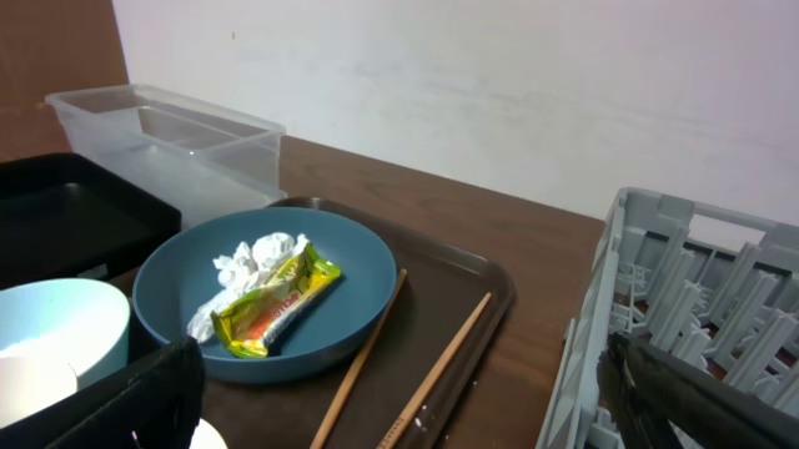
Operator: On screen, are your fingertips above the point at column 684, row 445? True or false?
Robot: true
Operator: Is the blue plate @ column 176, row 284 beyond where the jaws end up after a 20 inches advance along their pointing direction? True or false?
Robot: false
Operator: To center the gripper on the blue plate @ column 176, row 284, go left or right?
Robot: left
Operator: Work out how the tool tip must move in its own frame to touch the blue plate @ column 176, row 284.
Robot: left: 7.3 inches, down: 4.6 inches, forward: 8.3 inches
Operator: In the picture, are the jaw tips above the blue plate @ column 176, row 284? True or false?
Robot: false
